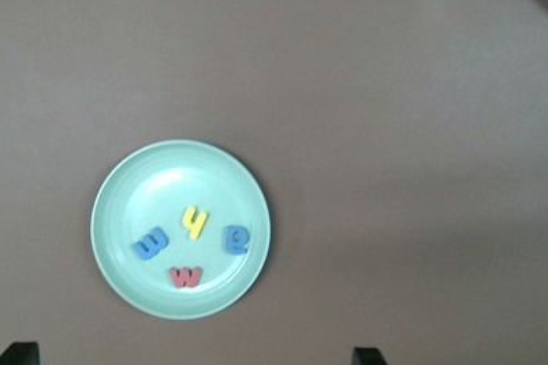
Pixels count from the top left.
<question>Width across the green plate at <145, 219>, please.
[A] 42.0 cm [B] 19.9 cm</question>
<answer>B</answer>
